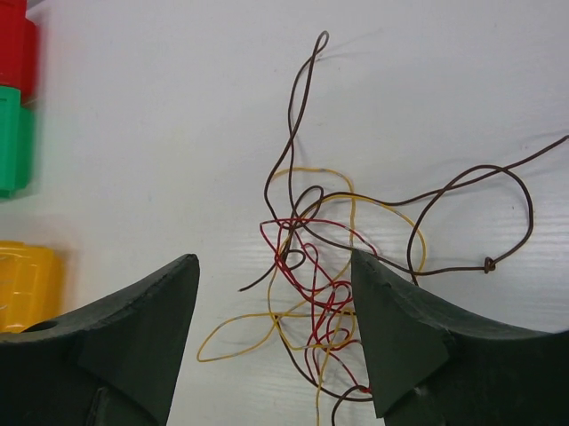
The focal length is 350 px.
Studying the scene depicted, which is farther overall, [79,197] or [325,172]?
[79,197]

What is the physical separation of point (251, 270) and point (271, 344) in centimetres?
5.4

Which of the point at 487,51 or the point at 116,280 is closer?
the point at 487,51

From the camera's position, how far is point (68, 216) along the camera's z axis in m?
0.372

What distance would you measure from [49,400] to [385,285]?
8.3cm

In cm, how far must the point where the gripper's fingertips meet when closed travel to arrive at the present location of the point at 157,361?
6.2

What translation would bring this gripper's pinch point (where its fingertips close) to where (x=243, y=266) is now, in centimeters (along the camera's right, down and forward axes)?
(-2.7, 1.9, 11.4)

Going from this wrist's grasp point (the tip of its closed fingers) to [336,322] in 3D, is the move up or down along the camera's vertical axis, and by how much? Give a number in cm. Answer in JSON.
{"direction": "down", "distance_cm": 4.9}

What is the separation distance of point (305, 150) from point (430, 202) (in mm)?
92

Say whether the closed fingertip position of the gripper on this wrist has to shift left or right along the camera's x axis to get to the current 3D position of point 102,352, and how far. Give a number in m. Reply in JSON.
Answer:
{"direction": "left", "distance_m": 0.033}

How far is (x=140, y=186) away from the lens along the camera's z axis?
12.82 inches

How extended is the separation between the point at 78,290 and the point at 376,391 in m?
0.338

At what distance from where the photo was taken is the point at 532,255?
181 mm

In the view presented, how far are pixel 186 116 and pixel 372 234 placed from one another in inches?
7.66

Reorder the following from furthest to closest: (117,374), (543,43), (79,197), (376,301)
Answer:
(79,197) → (543,43) → (376,301) → (117,374)

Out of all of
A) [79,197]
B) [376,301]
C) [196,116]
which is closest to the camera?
[376,301]

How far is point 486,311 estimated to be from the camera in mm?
187

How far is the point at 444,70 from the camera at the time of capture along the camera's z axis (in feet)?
0.695

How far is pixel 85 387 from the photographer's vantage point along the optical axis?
0.217ft

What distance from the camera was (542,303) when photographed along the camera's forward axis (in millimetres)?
176

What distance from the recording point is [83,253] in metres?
0.354

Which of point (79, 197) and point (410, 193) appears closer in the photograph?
point (410, 193)

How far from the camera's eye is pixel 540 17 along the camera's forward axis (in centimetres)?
19.1

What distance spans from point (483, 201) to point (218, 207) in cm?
18.5

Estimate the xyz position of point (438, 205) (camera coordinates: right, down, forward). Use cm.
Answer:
(8.9, -0.6, 20.5)

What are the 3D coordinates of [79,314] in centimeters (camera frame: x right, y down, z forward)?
(-5.0, 2.4, 8.4)

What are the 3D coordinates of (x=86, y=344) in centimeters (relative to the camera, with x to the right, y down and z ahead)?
(-3.8, 2.5, 6.6)
